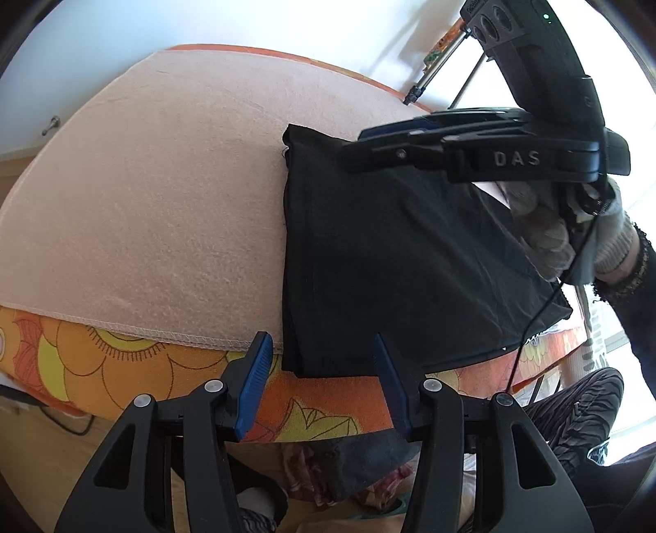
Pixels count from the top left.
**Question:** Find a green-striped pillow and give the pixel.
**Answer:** Green-striped pillow not visible

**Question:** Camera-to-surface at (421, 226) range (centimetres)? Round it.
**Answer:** 20 centimetres

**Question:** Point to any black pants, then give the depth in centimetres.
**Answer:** (389, 266), 17 centimetres

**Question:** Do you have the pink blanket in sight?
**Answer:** Yes

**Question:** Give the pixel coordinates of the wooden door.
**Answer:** No wooden door in view

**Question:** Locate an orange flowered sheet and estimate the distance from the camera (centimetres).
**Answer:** (123, 369), 10 centimetres

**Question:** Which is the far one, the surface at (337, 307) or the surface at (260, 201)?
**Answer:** The surface at (260, 201)

